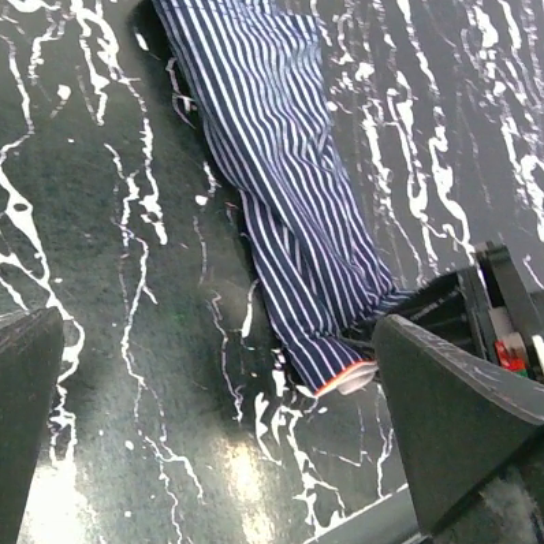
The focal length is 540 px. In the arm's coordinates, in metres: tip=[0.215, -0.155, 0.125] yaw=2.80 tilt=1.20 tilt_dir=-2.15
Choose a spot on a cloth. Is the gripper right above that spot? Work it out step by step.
Cloth: at (246, 53)
Where the gripper would land: (87, 351)
Error right in the image ≈ 0.072 m
Error up in the image ≈ 0.173 m
Image right, in the arm's axes = (cos(yaw), sin(yaw)) = (cos(2.80), sin(2.80)) = (-0.942, 0.335)
Image up, in the arm's axes = (-sin(yaw), cos(yaw)) = (-0.335, -0.942)
Move = error right * image right + error up * image up = 0.072 * (-0.942, 0.335) + 0.173 * (-0.335, -0.942) = (-0.126, -0.139) m
Target = tip + move = (0.215, -0.155) + (-0.126, -0.139) = (0.089, -0.294) m
Length of the move = sqrt((-0.126)^2 + (-0.139)^2) = 0.188 m
Lined up (within 0.02 m)? 0.188 >= 0.02, so no
